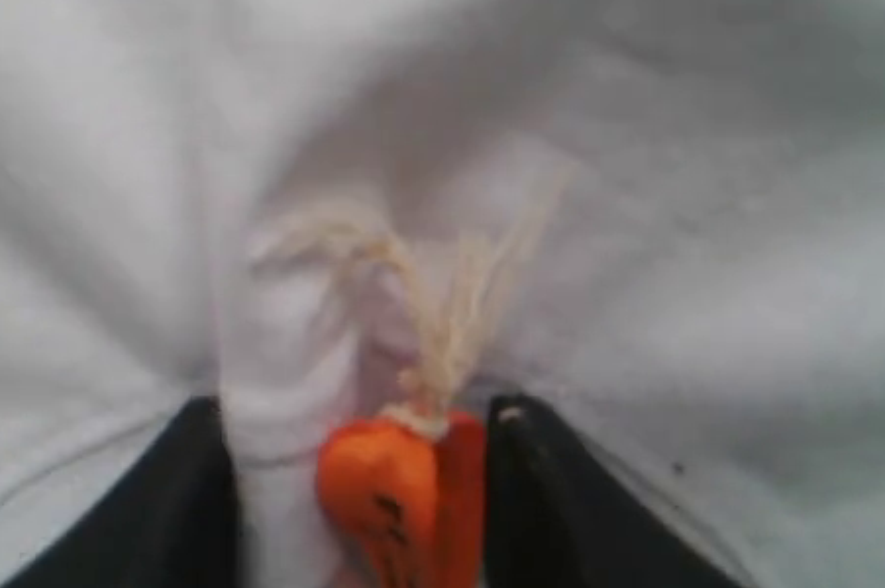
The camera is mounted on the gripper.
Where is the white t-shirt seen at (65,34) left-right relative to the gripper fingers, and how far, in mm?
34 millimeters left
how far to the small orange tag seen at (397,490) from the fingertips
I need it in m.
around 0.015 meters
